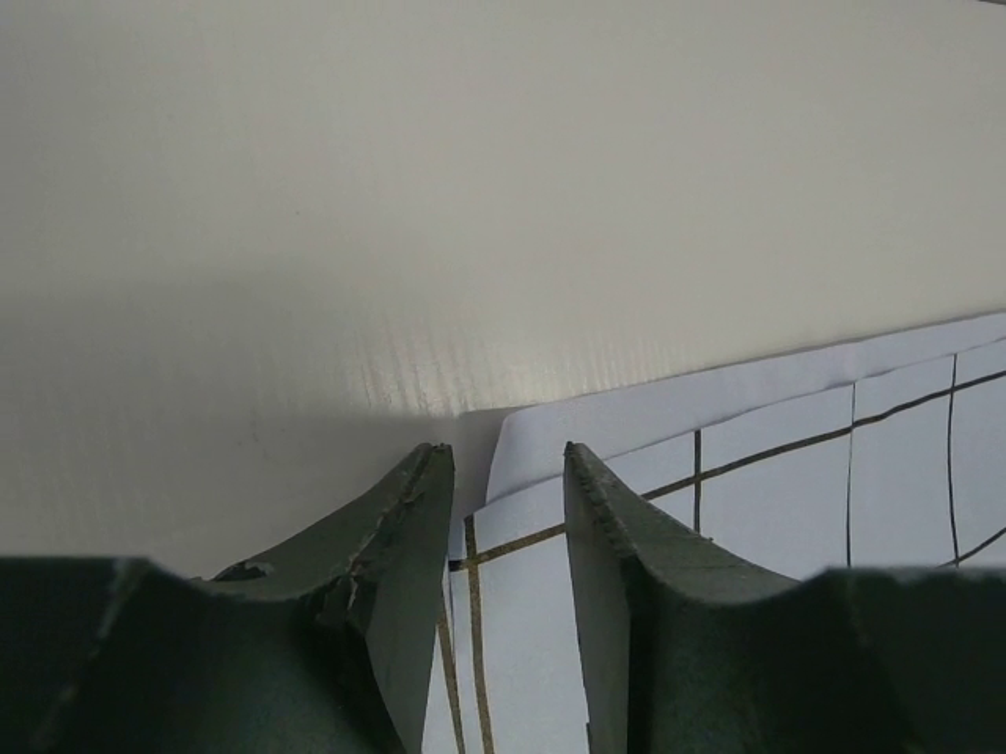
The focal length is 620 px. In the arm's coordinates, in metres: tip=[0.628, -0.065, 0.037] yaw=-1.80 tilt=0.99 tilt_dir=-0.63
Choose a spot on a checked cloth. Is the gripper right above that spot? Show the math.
Checked cloth: at (755, 472)
Spot straight below the gripper: (478, 452)
Gap right in the image ≈ 0.108 m
Gap up in the image ≈ -0.013 m
Image right, in the arm's axes = (cos(yaw), sin(yaw)) = (cos(-1.80), sin(-1.80)) = (-0.227, -0.974)
Image up, in the arm's axes = (-sin(yaw), cos(yaw)) = (0.974, -0.227)
Move = gap right × image right + gap up × image up = 0.108 × (-0.227, -0.974) + (-0.013) × (0.974, -0.227) = (-0.037, -0.102) m
New position = tip + move = (0.628, -0.065) + (-0.037, -0.102) = (0.591, -0.167) m
Distance to move = √((-0.037)² + (-0.102)²) = 0.109 m
Lined up (within 0.02 m)? 0.109 ≥ 0.02, so no
